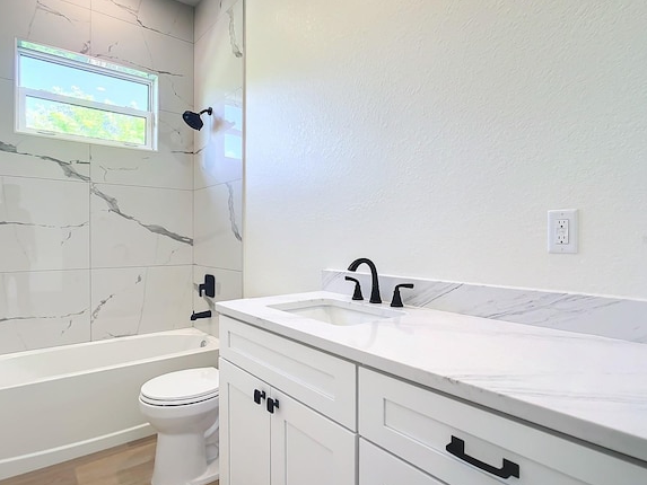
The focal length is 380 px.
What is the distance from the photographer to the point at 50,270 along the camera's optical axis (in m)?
2.47

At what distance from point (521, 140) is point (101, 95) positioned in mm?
2805

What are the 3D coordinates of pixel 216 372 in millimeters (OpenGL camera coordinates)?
(-581, -706, -2051)

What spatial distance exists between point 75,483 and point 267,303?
1397 mm

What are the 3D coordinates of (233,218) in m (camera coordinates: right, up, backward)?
(-0.61, 0.16, -2.53)

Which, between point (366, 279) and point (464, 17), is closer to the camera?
point (464, 17)

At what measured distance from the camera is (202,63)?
9.62 feet

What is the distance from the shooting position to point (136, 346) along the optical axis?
108 inches

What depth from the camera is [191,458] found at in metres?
1.81

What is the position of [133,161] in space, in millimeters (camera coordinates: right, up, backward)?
(-1398, 596, -2776)

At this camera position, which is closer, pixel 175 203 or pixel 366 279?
pixel 366 279

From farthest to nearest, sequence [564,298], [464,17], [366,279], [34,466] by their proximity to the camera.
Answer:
[34,466] > [366,279] > [464,17] > [564,298]

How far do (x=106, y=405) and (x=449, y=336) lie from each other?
81.9 inches

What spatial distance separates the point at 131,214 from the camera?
2.78 meters

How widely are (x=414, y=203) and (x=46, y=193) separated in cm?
238

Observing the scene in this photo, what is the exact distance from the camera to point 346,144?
5.56 feet

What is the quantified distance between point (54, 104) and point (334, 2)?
6.66ft

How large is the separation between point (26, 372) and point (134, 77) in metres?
2.15

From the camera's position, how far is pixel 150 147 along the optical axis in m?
2.89

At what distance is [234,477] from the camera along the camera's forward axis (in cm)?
142

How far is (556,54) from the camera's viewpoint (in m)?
1.04

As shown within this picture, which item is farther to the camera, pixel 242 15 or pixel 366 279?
pixel 242 15

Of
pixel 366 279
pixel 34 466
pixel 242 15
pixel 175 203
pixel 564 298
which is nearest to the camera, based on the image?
pixel 564 298
